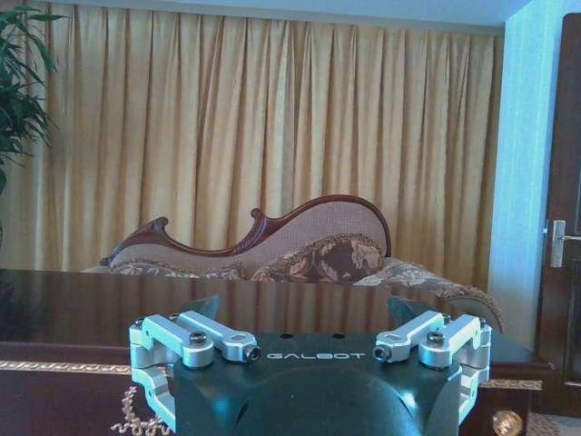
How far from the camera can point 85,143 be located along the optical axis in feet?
8.432

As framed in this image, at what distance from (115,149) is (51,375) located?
238.7 cm

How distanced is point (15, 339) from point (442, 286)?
51.36 inches

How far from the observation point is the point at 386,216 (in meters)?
2.685

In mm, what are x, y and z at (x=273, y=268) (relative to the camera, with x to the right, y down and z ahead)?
(-69, 252, 1877)

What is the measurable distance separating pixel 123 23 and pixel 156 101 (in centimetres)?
60.2

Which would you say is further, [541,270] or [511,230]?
[511,230]

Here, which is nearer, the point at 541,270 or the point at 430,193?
the point at 541,270

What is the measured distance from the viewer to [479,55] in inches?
106.69

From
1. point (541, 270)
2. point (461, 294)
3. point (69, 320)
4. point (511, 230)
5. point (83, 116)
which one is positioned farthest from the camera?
point (83, 116)

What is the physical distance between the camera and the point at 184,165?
2592mm

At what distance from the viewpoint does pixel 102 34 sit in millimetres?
2541

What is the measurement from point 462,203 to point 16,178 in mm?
3340

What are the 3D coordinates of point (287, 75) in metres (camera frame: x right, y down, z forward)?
(0.003, -1.059, 2.594)

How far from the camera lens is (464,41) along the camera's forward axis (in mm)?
2698

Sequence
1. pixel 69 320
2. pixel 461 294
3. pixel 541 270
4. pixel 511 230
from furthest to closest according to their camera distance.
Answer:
pixel 511 230
pixel 541 270
pixel 461 294
pixel 69 320

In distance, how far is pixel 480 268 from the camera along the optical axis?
2.760m

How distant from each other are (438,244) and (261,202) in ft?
4.487

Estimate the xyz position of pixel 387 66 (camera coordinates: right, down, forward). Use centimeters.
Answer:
(75.7, -116.2, 266.9)

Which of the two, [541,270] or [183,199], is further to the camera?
[183,199]

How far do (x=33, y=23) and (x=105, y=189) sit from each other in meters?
1.268

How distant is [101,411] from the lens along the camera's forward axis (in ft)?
1.687

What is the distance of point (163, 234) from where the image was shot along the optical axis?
2.098 metres
